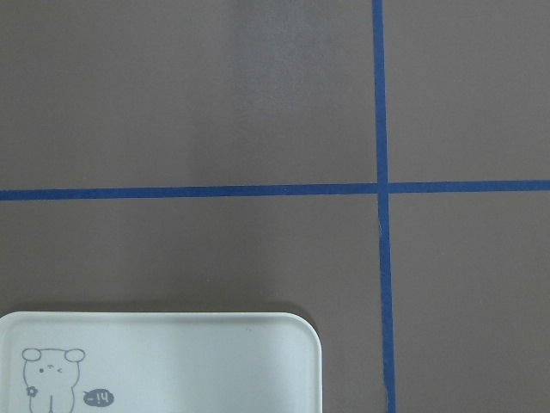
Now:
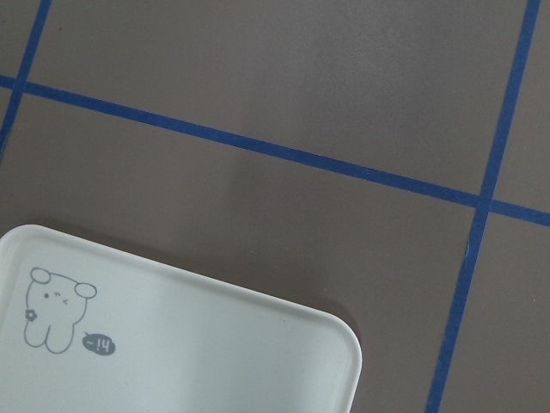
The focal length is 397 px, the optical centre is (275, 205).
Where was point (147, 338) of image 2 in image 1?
[139, 380]
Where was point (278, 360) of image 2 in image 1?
[254, 364]
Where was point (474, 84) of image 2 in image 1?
[348, 96]
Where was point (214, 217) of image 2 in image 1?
[169, 260]
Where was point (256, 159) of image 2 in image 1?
[191, 203]
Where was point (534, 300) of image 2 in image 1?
[443, 253]
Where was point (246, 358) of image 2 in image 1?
[227, 371]
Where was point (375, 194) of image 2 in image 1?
[295, 204]
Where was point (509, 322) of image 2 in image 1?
[428, 276]
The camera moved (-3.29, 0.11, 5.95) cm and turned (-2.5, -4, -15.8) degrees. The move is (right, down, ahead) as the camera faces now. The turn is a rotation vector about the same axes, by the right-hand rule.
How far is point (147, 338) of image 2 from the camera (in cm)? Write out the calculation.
Same point in image 1: (139, 380)
Lens distortion: small
Without the rotation = (139, 380) rotated by (2.5, 4, 15.8) degrees = (133, 318)
Shift in y = 318 - 338 = -20 px
Pixels from centre = 318 - 205 = 113 px
Depth = (focal length * move down - pixels from centre * move ahead) / shift = (397 * 0.11 - 113 * 5.95) / (-20) = (43.67 - 672.35) / (-20) = -628.68 / (-20) = 31.4 cm
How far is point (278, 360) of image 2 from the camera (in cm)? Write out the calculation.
Same point in image 1: (254, 364)
Lens distortion: small
Without the rotation = (254, 364) rotated by (2.5, 4, 15.8) degrees = (242, 336)
Shift in x = 242 - 278 = -36 px
Pixels from centre = 242 - 275 = -33 px
Depth = (focal length * move right - pixels from centre * move ahead) / shift = (397 * (-3.29) - (-33) * 5.95) / (-36) = (-1306.13 - (-196.35)) / (-36) = -1109.78 / (-36) = 30.8 cm
